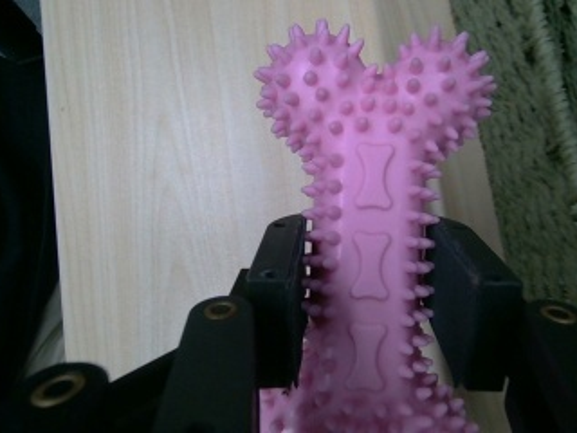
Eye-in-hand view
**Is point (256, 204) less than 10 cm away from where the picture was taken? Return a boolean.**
False

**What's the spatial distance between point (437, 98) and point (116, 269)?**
Approx. 20.4 cm

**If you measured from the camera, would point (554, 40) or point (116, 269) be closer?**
Point (554, 40)

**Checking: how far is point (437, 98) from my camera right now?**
Approx. 7.8 cm

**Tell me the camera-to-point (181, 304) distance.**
Approx. 22.0 cm

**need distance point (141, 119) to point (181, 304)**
Approx. 10.9 cm

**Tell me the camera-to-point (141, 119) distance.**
Approx. 23.7 cm

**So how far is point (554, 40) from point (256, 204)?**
Approx. 15.3 cm

